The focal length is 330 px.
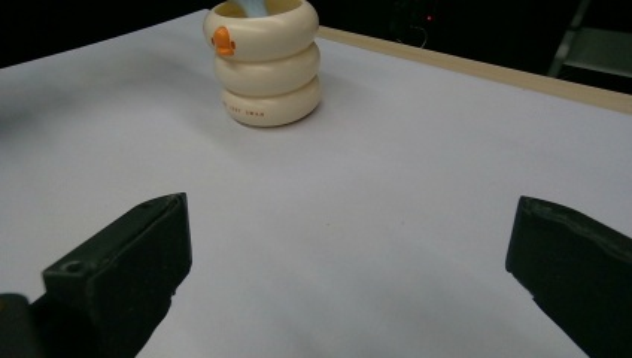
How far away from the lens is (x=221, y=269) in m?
0.203

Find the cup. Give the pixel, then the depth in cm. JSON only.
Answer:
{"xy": [266, 63], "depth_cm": 27.5}

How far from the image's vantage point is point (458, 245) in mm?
205

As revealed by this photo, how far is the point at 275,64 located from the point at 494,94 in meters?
0.234

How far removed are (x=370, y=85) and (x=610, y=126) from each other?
0.227 metres

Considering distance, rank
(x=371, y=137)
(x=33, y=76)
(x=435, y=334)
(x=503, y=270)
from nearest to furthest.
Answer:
(x=435, y=334) < (x=503, y=270) < (x=371, y=137) < (x=33, y=76)

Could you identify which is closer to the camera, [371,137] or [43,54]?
[371,137]

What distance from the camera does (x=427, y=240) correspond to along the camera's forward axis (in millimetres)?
210

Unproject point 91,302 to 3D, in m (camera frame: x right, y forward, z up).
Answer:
(-0.038, 0.055, -0.021)

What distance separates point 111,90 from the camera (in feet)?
1.323

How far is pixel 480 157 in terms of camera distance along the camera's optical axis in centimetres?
26.8

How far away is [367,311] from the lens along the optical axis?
0.177m

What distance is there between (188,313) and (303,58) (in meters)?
0.219

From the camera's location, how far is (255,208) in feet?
0.790

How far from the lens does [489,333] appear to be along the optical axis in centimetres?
16.4

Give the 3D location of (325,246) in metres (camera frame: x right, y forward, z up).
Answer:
(0.007, 0.211, -0.044)

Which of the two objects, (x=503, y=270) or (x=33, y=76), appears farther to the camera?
(x=33, y=76)

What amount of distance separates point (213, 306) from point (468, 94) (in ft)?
1.047
